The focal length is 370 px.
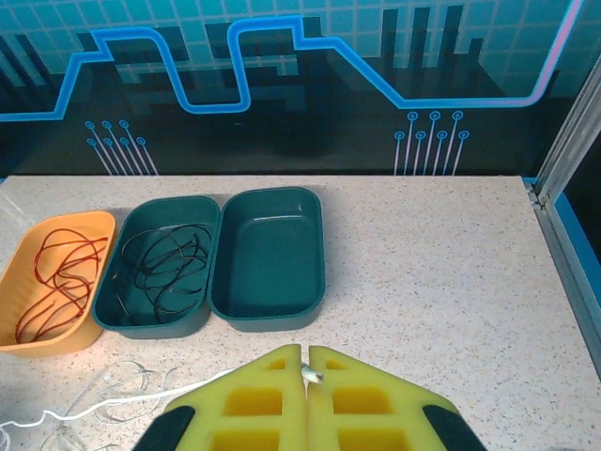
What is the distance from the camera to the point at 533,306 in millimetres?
516

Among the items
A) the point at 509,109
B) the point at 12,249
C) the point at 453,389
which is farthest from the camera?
the point at 12,249

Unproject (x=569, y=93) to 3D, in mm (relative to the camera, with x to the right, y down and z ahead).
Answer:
(413, -209, 561)

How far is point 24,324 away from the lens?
0.573 m

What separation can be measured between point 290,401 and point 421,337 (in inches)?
19.09

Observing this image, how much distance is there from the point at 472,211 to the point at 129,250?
59.1 centimetres

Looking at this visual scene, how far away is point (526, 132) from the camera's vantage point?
2.040 ft

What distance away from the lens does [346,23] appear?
20.66 inches

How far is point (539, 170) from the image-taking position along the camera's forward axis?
676 millimetres

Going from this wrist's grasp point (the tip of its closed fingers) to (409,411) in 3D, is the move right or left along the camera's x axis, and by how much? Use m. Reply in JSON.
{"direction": "right", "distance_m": 0.017}

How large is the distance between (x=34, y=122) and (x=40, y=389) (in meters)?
0.512

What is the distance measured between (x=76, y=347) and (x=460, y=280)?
57.3 cm

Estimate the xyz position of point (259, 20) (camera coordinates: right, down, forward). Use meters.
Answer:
(-0.062, -0.306, 0.535)

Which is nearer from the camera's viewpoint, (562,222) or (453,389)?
(453,389)

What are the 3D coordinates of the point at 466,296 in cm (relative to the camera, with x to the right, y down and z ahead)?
(24.1, 9.9, 53.7)

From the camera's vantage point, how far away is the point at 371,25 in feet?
1.716

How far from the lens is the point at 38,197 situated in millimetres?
781

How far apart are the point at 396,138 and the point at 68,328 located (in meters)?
0.627

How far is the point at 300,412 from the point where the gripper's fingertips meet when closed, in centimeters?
3.2

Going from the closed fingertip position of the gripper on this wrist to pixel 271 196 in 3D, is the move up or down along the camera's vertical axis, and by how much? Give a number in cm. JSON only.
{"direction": "up", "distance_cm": 9.1}

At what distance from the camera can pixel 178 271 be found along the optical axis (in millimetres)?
613

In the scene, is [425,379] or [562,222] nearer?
[425,379]

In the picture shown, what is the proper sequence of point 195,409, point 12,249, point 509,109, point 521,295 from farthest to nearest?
point 12,249
point 509,109
point 521,295
point 195,409

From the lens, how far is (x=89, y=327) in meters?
0.519

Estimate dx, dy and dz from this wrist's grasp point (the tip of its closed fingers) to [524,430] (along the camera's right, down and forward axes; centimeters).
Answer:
(25.6, 19.9, 32.8)

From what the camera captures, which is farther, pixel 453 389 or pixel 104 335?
pixel 104 335

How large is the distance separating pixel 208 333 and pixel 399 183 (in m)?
0.433
